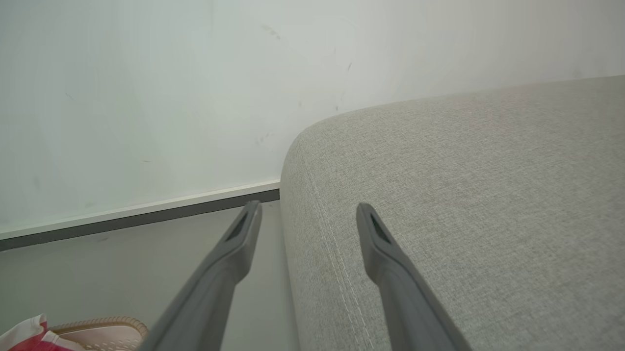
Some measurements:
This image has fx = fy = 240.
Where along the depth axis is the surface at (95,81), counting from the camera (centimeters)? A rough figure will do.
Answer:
47
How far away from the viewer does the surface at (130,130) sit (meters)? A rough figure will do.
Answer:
0.53
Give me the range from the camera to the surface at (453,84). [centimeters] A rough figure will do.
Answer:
62
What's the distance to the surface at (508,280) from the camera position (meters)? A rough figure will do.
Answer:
0.13
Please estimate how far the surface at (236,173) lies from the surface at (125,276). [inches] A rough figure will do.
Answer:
14
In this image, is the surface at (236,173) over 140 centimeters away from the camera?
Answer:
No
